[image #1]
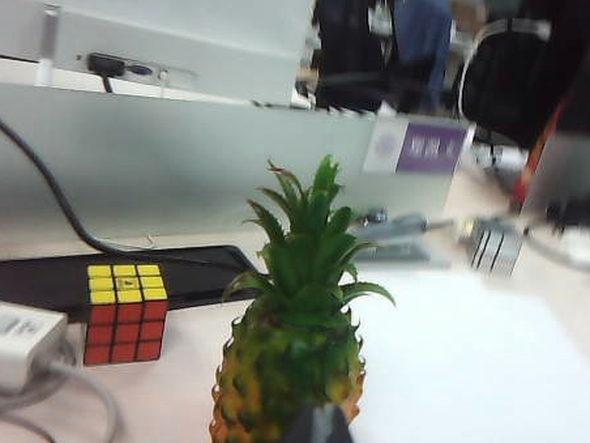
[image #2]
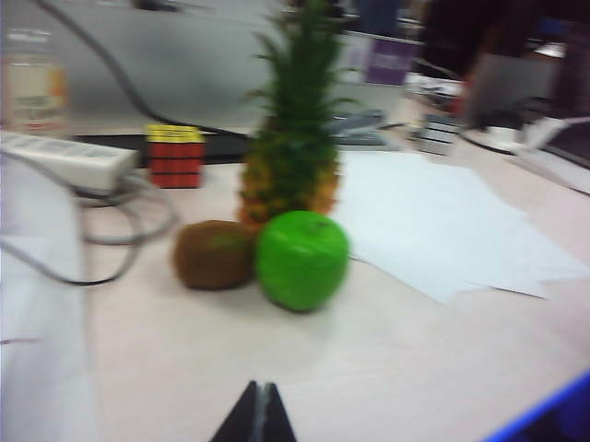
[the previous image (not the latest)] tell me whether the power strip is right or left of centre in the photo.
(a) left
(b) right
a
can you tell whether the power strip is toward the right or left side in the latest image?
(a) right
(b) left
b
